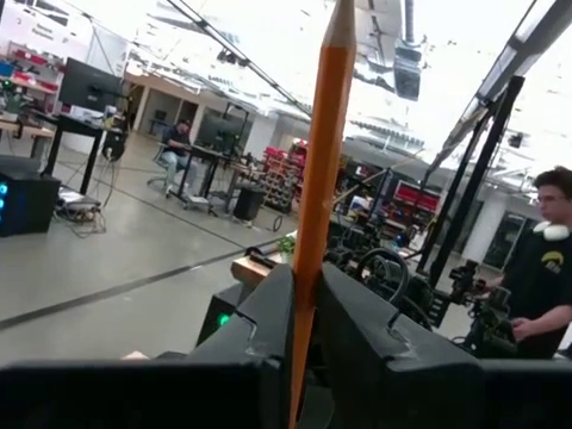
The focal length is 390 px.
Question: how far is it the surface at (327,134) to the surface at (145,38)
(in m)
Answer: Estimated: 6.244 meters.

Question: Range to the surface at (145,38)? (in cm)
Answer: That's 545.2 centimeters.

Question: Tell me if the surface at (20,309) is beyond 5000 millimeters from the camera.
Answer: No.

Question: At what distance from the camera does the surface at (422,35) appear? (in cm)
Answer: The camera is 443.6 centimeters from the surface at (422,35).

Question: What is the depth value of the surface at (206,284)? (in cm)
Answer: Roughly 357.3 centimeters from the viewpoint.

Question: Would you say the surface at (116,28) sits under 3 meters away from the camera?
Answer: No.

